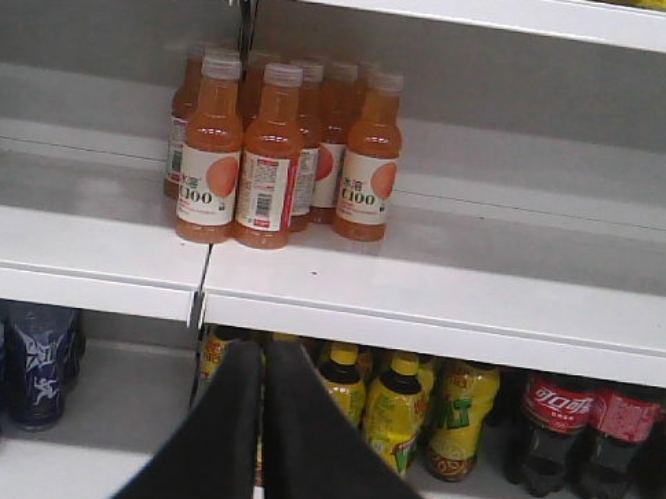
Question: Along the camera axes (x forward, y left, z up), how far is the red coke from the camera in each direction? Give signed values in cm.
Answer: [83.0, -35.7, -21.7]

